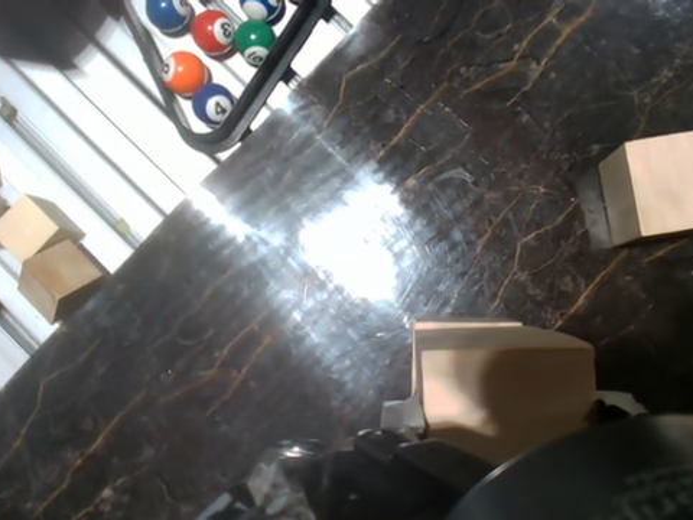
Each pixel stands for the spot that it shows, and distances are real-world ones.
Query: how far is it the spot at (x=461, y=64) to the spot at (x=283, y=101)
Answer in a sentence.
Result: Taking depth into account, the spot at (x=461, y=64) and the spot at (x=283, y=101) are 11.0cm apart.
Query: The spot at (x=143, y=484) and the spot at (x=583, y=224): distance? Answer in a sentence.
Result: Measured point to point, the spot at (x=143, y=484) and the spot at (x=583, y=224) are 30.2cm apart.
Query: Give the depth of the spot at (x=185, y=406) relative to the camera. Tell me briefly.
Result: The camera is separated from the spot at (x=185, y=406) by 39.6cm.
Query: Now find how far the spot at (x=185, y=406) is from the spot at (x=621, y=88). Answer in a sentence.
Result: Taking depth into account, the spot at (x=621, y=88) and the spot at (x=185, y=406) are 32.2cm apart.
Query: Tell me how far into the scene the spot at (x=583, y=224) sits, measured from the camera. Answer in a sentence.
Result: Along the camera's viewing axis, the spot at (x=583, y=224) is 38.0cm out.
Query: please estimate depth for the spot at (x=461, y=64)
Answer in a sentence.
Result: Looking through the camera, the spot at (x=461, y=64) is about 39.4cm away.
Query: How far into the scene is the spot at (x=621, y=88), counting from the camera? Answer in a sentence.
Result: The estimated depth of the spot at (x=621, y=88) from the camera is 38.4cm.
